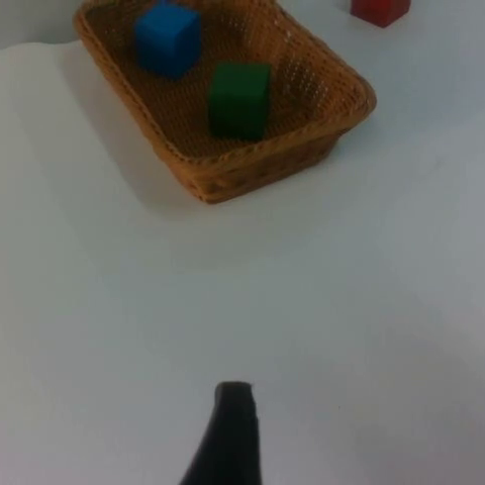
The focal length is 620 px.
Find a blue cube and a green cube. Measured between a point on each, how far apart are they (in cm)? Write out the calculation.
Blue cube: at (168, 30), depth ≈ 61.5 cm
Green cube: at (239, 100), depth ≈ 54.6 cm
Difference in the image plane ≈ 10.7 cm
Depth difference = 61.5 - 54.6 = 6.9 cm
Straight-line distance = √(difference in the image plane² + depth difference²) = √(10.7² + 6.9²) = 12.7 cm
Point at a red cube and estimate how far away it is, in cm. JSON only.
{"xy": [381, 17], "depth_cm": 70.6}
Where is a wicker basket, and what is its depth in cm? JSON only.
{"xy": [320, 98], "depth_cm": 58.3}
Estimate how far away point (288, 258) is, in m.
0.51
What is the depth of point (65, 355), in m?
0.46
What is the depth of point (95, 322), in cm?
47.1
